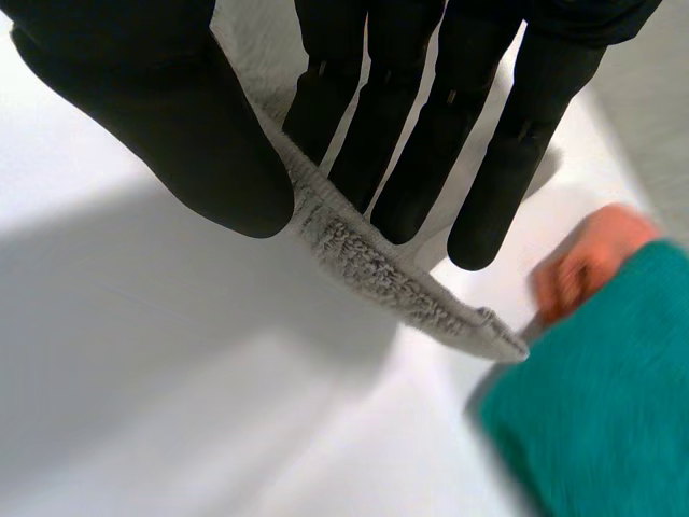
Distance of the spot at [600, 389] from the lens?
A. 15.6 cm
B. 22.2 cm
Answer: B
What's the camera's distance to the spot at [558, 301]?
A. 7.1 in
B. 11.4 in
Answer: B
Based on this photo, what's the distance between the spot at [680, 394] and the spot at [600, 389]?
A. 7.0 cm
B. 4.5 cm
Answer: B
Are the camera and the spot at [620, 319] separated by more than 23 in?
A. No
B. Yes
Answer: A
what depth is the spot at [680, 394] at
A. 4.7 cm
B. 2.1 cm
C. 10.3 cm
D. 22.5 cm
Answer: D
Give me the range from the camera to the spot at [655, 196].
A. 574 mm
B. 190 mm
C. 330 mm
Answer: A
